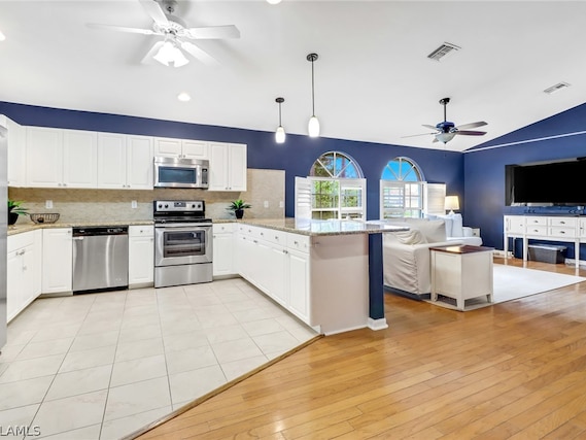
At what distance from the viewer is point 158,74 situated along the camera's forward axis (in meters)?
3.98

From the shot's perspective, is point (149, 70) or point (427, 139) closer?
point (149, 70)

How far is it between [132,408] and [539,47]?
5.64 m

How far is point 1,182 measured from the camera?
91.2 inches

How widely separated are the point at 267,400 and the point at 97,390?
1.08 m

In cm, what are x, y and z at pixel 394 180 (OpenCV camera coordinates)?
(237, -91, 744)

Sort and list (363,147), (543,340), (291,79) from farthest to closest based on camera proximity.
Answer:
(363,147), (291,79), (543,340)

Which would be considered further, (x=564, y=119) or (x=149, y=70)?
(x=564, y=119)

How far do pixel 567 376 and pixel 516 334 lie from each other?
0.73 metres

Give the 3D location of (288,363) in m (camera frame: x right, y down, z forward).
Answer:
(-0.03, 1.06, 2.38)

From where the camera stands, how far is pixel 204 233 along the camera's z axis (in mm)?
4699

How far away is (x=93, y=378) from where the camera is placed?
2166mm

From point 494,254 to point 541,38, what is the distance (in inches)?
196

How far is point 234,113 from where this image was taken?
5151mm

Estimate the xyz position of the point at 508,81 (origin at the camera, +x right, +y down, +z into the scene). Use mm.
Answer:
(3294, -2112, 4868)

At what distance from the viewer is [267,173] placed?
583 centimetres

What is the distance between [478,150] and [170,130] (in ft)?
23.5

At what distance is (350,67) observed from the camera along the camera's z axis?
407cm

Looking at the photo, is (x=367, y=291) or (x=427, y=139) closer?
(x=367, y=291)

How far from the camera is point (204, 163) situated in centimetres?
492

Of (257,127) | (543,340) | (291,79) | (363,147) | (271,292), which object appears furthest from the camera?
(363,147)

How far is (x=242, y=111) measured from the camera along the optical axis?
5.11 m

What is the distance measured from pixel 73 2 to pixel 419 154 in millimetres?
6982
